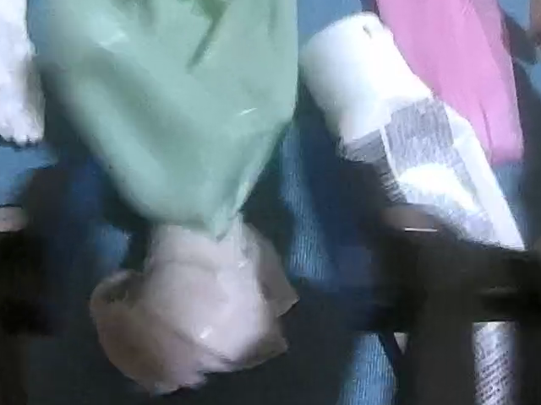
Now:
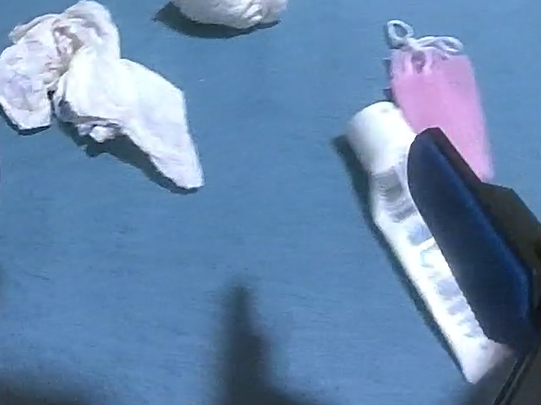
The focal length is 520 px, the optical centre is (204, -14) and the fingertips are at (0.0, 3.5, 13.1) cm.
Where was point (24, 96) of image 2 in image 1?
out of view
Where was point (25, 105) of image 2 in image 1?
out of view
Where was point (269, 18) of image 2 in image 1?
out of view
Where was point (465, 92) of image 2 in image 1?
[483, 10]
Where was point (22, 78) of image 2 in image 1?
out of view
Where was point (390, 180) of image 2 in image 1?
[370, 155]
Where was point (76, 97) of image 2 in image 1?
out of view
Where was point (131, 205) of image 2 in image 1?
out of view
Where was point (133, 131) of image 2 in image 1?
out of view
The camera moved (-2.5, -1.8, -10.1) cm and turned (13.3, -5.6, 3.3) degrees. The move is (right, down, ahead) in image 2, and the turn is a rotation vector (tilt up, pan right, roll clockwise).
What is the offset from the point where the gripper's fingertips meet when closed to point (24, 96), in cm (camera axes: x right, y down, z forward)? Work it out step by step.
Same point in image 1: out of view, so can't triangulate
Depth: about 24.1 cm
Right of the camera: about -8.8 cm
Down from the camera: about 5.4 cm
From the fingertips = (right, down, depth) - fingertips = (-8.8, 5.4, 24.1) - (0.0, 3.5, 13.1) = (-8.8, 1.9, 11.0) cm
Between the fingers? no
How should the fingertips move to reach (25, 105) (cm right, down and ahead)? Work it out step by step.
Same point in image 1: out of view, so can't triangulate
Depth: about 24.0 cm
Right of the camera: about -8.8 cm
Down from the camera: about 5.8 cm
From the fingertips = (right, down, depth) - fingertips = (-8.8, 5.8, 24.0) - (0.0, 3.5, 13.1) = (-8.8, 2.3, 10.9) cm
Between the fingers? no
